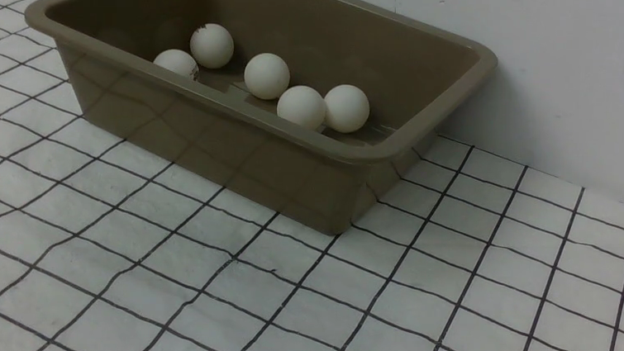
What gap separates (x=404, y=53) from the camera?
0.63 meters

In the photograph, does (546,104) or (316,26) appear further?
(316,26)

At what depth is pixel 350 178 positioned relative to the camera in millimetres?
474

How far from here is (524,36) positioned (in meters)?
0.59

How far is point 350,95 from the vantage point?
0.62 m

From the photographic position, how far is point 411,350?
441 mm

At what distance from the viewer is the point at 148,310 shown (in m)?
0.44

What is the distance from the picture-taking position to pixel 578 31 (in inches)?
22.51

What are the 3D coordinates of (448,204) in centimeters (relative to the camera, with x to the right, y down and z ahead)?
(10.5, 2.2, 57.6)

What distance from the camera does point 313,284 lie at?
0.48 m

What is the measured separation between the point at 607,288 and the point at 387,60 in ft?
0.84

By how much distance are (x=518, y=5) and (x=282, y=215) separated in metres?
0.25

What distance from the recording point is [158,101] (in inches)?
20.58

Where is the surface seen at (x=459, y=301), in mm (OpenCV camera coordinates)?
(97, 82, 484)

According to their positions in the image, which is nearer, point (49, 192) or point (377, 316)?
point (377, 316)

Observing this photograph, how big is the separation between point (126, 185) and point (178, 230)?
0.06 meters

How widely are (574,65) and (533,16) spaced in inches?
1.94

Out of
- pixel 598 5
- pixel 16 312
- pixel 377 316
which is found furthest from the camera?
pixel 598 5

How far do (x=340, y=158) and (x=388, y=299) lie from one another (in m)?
0.10

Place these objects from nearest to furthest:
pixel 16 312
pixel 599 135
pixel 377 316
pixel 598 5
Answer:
1. pixel 16 312
2. pixel 377 316
3. pixel 598 5
4. pixel 599 135

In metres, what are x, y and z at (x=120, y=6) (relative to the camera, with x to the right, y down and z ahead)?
(-0.156, -0.137, 0.622)

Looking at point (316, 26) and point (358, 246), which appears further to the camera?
point (316, 26)

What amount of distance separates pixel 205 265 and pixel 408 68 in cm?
26.0
